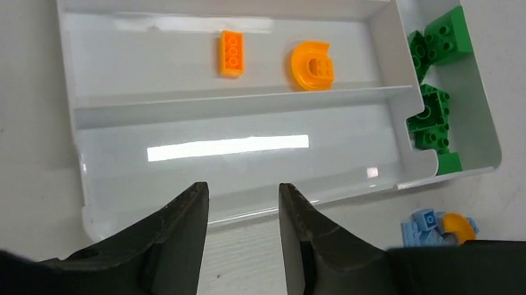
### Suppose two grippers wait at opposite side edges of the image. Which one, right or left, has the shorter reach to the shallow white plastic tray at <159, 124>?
Left

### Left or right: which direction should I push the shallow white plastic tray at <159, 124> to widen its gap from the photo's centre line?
Left

